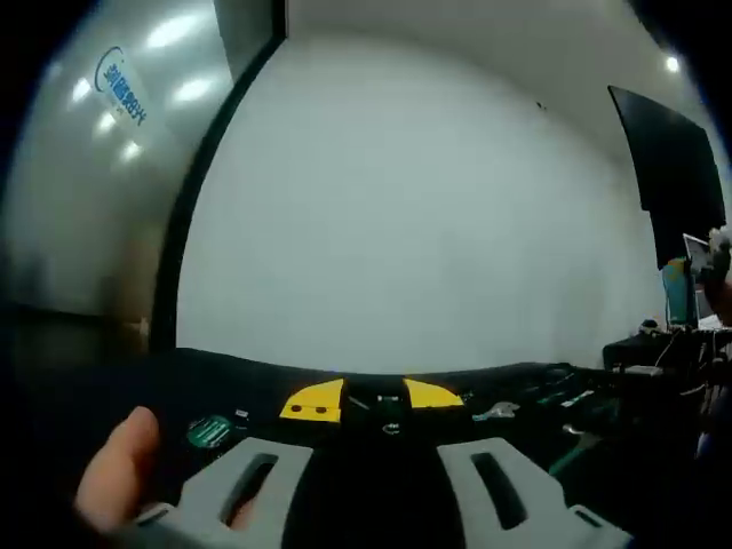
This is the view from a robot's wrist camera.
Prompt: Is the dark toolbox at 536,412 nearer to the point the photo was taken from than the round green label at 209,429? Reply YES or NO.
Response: NO

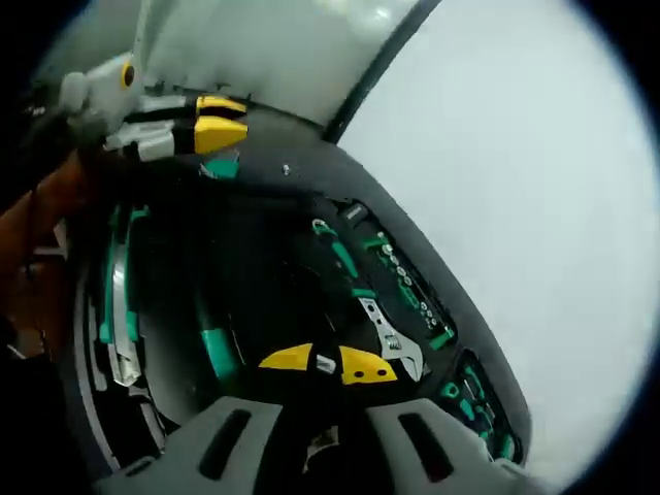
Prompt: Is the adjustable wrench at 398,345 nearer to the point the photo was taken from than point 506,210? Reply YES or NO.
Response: YES

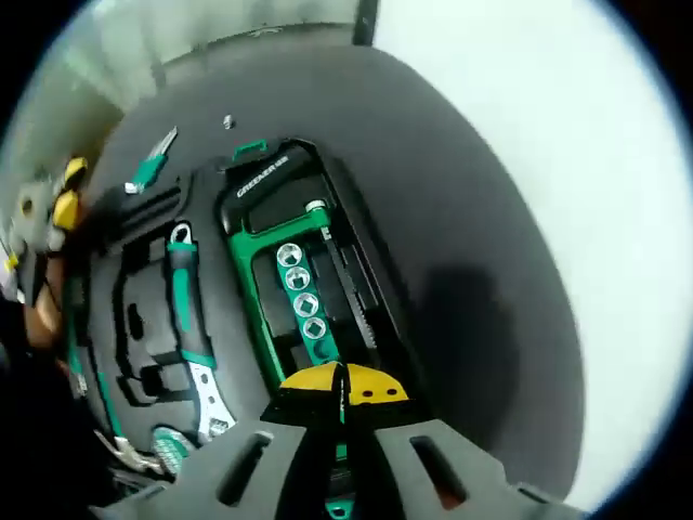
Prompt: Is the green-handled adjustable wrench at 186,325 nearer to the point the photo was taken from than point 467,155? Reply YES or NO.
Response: YES

